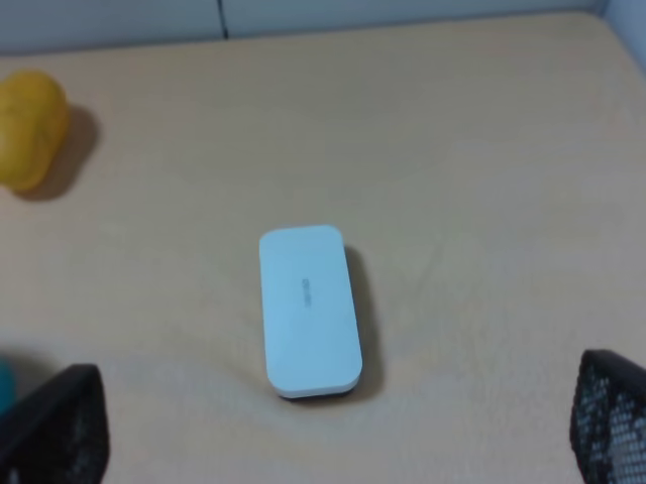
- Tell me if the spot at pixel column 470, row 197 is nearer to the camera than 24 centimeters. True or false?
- false
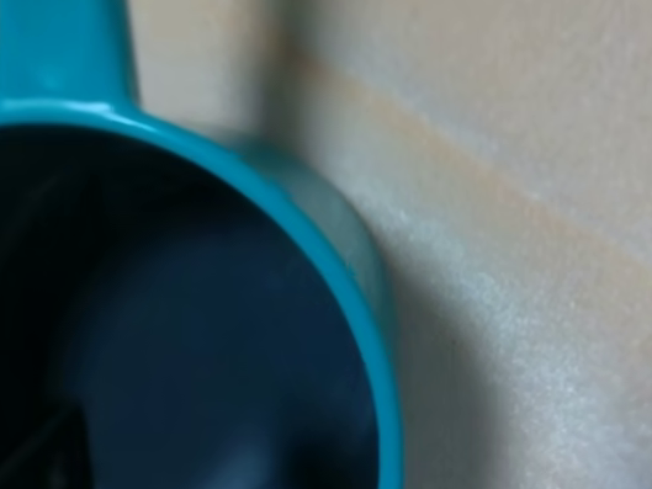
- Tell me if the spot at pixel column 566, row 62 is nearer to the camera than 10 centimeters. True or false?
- false
